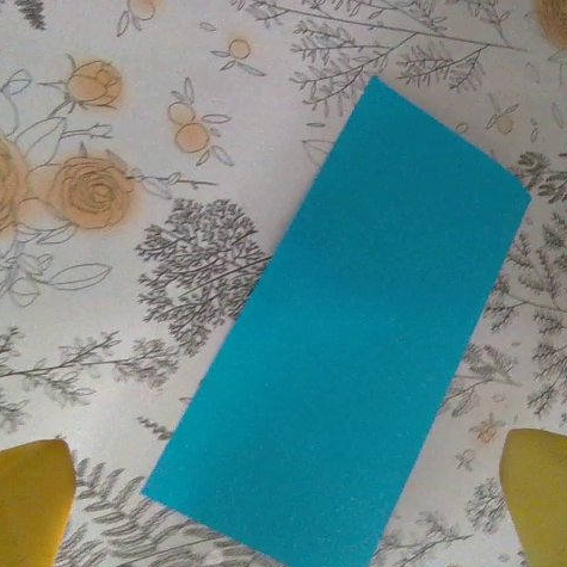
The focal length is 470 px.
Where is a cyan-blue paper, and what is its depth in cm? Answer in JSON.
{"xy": [290, 454], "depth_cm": 18.5}
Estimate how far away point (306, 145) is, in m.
0.193
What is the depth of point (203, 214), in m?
0.179
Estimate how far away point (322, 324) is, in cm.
19.2
